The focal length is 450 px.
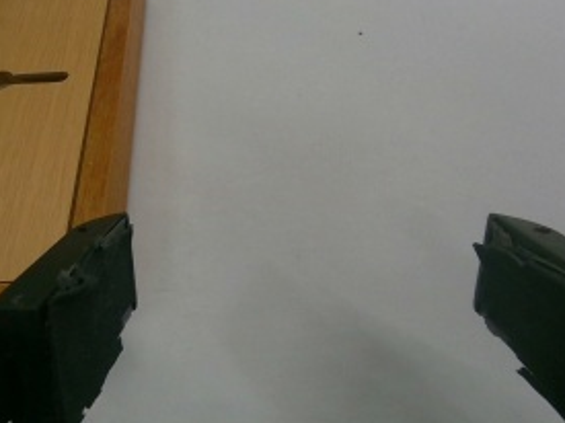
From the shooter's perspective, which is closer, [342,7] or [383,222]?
[383,222]

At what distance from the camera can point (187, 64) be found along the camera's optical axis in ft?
0.622

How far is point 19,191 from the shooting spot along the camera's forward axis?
0.413 ft

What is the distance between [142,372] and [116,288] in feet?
0.163

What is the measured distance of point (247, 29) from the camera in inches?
8.00

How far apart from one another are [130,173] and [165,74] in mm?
52

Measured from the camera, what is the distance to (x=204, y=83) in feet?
0.604

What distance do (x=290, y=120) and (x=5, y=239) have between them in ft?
0.347

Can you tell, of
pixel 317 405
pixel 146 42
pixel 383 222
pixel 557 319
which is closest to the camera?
pixel 557 319

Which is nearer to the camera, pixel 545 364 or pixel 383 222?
pixel 545 364

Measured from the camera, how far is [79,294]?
0.069 metres

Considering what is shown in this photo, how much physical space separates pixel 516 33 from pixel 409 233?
0.412 feet

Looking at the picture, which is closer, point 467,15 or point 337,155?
point 337,155

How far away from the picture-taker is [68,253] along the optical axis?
7.5 cm

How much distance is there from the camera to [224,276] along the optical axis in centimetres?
13.9

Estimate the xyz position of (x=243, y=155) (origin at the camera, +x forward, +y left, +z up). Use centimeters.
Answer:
(16.5, 1.5, 2.1)

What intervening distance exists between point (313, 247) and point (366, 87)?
0.259ft

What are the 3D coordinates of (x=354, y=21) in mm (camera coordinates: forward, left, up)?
(209, -33, 88)

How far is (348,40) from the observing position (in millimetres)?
202

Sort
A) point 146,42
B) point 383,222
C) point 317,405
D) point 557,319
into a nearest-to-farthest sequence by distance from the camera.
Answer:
point 557,319 → point 317,405 → point 383,222 → point 146,42

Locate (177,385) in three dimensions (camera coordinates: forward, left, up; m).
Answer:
(0.121, 0.029, -0.048)

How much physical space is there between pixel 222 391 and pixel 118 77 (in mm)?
109

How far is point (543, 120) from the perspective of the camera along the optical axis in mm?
180
